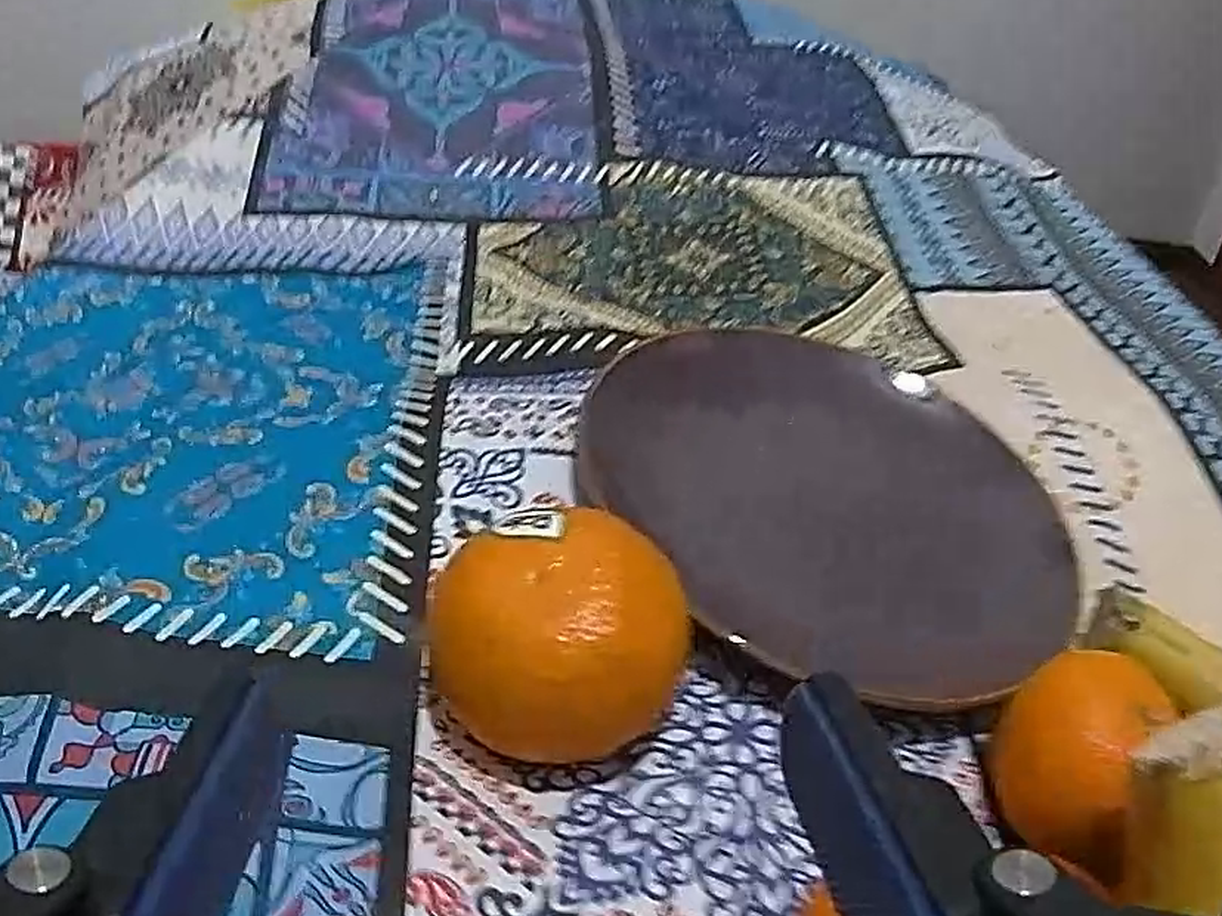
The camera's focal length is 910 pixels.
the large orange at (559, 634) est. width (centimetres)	6.7
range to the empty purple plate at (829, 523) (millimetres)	314
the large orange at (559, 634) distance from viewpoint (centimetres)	21.1
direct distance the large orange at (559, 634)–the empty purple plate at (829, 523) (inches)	5.7
